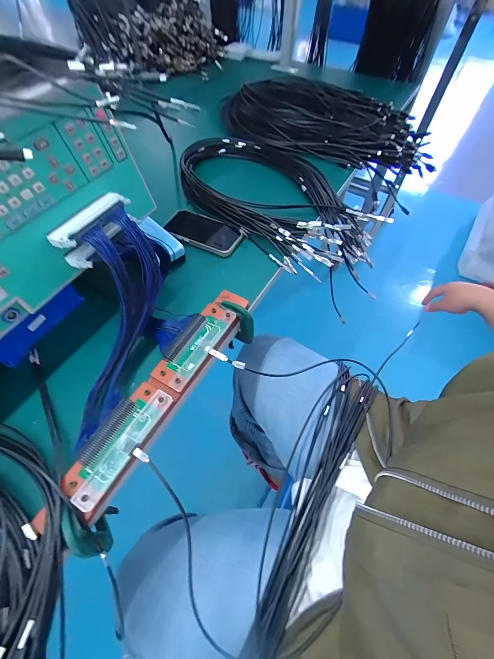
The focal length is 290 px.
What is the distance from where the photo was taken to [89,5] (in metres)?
0.864

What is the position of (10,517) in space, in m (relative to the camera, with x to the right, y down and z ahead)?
(-0.248, 0.197, 0.303)

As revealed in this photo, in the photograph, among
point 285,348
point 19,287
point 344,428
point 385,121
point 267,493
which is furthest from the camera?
point 267,493

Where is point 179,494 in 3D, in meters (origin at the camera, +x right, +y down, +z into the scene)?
(-0.198, 0.485, 0.847)

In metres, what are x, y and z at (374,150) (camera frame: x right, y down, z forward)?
(0.298, -0.419, 0.674)

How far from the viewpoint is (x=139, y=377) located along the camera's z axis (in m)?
0.405

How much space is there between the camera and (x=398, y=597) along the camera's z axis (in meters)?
0.185

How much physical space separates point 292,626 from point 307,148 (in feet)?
2.834

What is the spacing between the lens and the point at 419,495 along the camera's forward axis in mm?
220

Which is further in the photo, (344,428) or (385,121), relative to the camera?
(385,121)

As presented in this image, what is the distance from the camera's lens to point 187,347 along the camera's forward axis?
40.3cm

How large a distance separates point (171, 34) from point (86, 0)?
25.0cm

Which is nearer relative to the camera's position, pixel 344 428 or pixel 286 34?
pixel 344 428

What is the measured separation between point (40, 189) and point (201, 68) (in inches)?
39.31

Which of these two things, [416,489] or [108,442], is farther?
[108,442]

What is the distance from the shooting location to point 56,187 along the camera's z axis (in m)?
0.334

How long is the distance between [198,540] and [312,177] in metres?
0.703

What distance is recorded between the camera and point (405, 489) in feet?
0.756

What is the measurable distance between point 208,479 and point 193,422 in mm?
178

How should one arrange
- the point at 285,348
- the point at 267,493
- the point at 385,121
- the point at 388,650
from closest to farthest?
the point at 388,650 → the point at 285,348 → the point at 385,121 → the point at 267,493

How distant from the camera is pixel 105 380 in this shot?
36.7 centimetres

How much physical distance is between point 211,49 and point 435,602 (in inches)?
54.48

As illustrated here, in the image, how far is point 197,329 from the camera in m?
0.419
